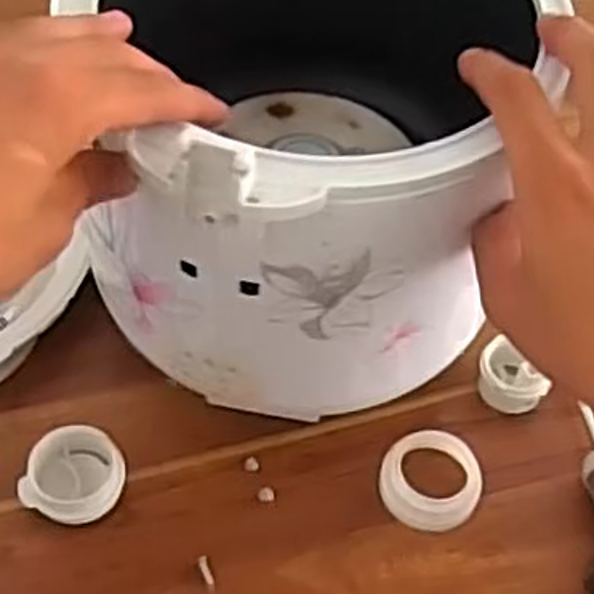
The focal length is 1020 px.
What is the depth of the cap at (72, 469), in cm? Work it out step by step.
Endpoints: (18, 479), (127, 479)
True size: about 4.8 cm
Apparent size = 127 - 18 = 109 px
Depth = focal length * true size / apparent size = 1020 * 4.8 / 109 = 44.9 cm
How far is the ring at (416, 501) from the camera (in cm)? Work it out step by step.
Endpoints: (378, 481), (483, 481)
True size: about 4.8 cm
Apparent size = 483 - 378 = 105 px
Depth = focal length * true size / apparent size = 1020 * 4.8 / 105 = 46.6 cm
